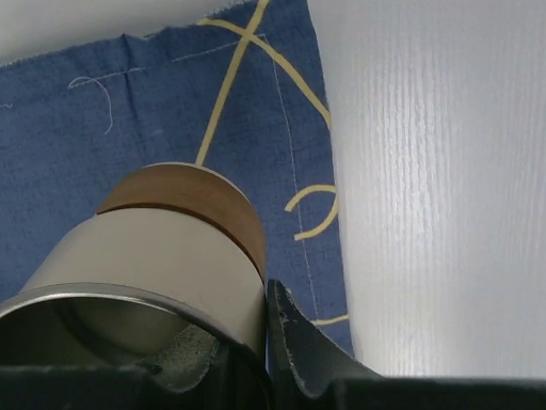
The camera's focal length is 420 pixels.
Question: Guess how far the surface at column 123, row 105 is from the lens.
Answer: 8.4 in

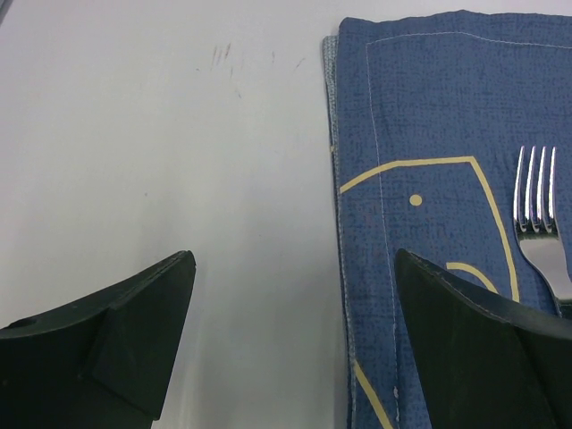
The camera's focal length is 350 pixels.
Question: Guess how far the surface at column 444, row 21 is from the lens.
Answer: 9.4 in

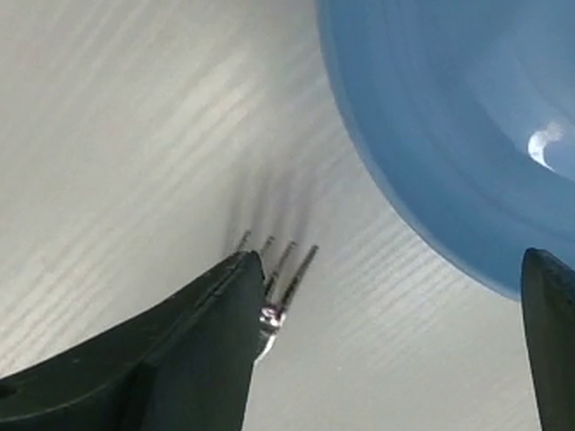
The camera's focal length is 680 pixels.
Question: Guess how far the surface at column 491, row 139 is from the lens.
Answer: 7.3 in

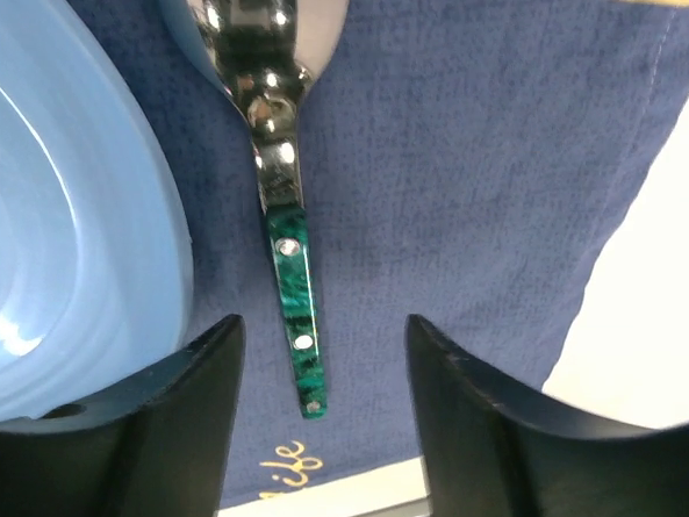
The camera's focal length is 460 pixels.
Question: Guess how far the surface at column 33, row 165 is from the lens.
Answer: 4.2 in

